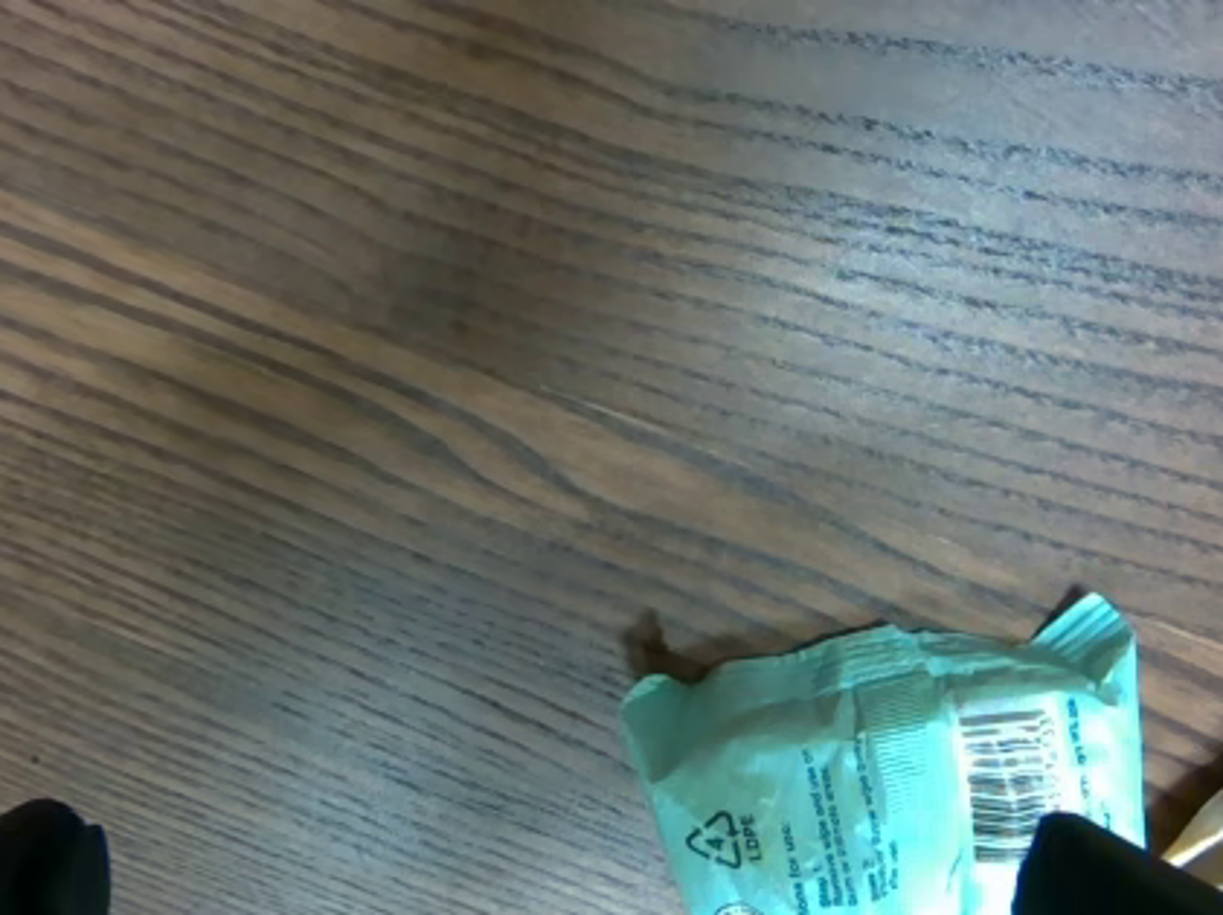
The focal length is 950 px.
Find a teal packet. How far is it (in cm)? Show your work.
Pixel: (861, 765)
Edge pixels: (678, 878), (1140, 808)
Size in the image = √((1140 - 678)² + (878 - 808)²) = 467 px
Actual size ≈ 7.3 cm
Depth = focal length · actual size / size in the image = 950 · 7.3 / 467 = 14.9 cm
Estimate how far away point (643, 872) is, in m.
0.18
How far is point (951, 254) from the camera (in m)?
0.14
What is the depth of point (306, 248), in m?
0.15
